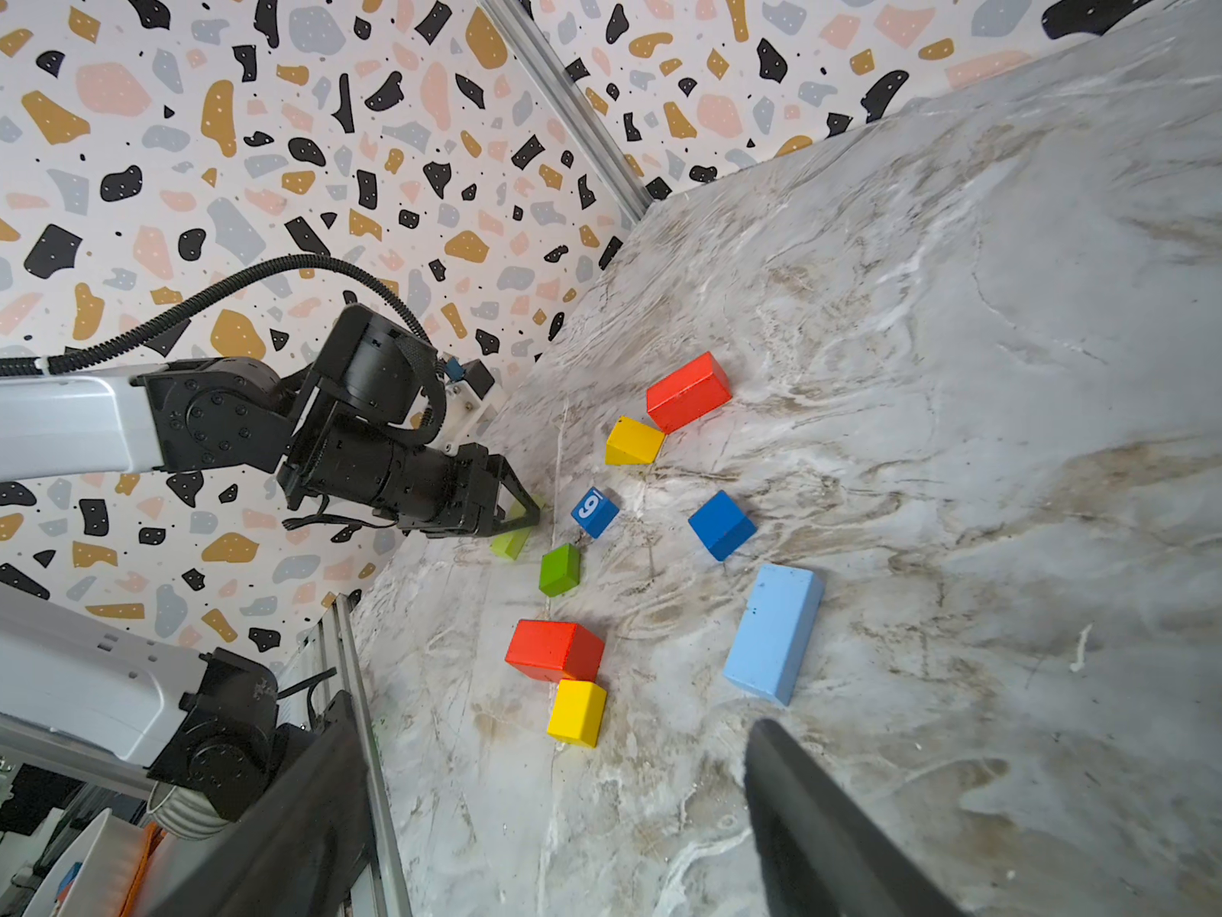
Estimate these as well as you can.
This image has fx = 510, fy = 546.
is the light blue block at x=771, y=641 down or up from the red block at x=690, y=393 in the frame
down
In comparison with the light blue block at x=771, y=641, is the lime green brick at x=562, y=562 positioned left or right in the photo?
left
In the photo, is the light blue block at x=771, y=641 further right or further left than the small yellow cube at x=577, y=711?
right
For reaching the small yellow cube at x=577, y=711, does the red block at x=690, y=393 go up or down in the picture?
down
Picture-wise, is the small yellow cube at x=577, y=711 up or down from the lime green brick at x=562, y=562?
down
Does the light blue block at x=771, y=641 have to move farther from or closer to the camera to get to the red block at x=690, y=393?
farther
